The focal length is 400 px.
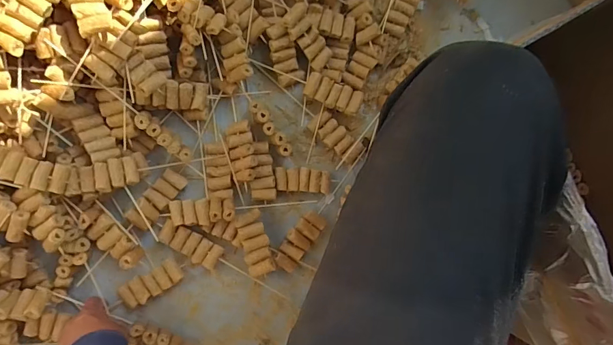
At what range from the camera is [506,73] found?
264mm

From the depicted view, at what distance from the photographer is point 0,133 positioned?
1.680 ft

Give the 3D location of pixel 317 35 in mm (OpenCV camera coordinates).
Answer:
(16, -203, 593)

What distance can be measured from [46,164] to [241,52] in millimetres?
296

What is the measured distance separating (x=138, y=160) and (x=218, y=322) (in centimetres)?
27.3

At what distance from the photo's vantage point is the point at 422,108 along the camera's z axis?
0.275 m

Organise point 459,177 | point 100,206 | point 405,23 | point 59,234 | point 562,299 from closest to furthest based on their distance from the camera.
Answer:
1. point 459,177
2. point 562,299
3. point 59,234
4. point 100,206
5. point 405,23

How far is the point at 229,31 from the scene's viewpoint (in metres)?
0.559

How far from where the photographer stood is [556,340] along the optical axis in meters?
0.455

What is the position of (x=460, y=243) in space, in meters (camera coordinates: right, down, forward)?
(0.100, 0.046, 0.262)

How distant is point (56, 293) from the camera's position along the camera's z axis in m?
0.557

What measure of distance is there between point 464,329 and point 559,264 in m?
0.191

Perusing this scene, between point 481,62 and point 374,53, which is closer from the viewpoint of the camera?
point 481,62

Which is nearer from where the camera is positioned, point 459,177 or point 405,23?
point 459,177

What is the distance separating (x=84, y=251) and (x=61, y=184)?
99 millimetres

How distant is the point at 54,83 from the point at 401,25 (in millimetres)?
501

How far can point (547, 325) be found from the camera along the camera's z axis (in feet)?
1.508

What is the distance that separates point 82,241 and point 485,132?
523 millimetres

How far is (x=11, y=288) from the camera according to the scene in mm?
548

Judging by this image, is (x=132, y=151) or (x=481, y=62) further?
(x=132, y=151)

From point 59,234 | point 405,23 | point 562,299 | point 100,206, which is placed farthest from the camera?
point 405,23

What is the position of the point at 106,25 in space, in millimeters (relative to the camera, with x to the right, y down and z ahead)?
(-233, -171, 467)

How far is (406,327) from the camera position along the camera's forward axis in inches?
9.71
